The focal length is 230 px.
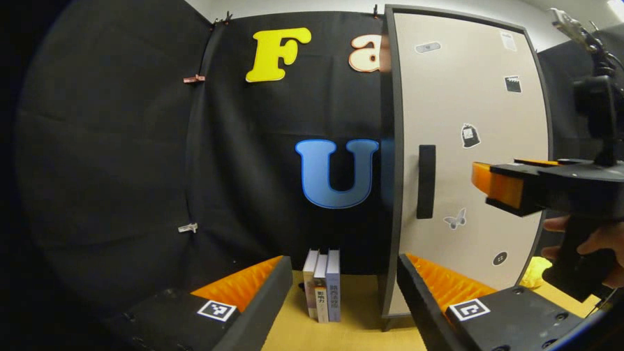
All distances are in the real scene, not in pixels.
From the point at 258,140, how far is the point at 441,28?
768 mm

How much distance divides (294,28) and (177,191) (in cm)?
96.1

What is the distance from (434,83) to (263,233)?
2.845 feet

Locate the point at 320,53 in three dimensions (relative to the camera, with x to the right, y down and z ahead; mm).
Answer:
(21, -589, 821)

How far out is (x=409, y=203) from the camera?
0.38m

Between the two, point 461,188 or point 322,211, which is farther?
point 322,211

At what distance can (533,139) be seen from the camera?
28.5cm

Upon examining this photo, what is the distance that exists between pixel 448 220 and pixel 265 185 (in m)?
0.69

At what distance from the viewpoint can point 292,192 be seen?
2.858 ft

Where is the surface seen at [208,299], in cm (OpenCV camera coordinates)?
(-5.4, 7.2, 8.7)

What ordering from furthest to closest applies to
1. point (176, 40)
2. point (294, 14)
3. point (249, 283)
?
point (294, 14) > point (176, 40) > point (249, 283)

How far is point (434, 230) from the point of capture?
1.215 feet

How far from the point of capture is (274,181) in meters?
0.88

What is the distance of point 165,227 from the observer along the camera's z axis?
717 mm

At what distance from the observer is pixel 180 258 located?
30.23 inches

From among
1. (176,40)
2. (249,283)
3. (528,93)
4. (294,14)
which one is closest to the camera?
(249,283)

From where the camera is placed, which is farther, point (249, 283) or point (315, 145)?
point (315, 145)

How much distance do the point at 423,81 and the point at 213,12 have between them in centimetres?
130.2

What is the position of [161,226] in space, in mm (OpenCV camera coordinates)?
(-583, 235, 697)

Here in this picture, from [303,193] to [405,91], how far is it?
60.4 cm

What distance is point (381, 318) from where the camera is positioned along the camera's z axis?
0.56m

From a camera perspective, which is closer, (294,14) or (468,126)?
(468,126)

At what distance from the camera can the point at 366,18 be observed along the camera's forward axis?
794 mm
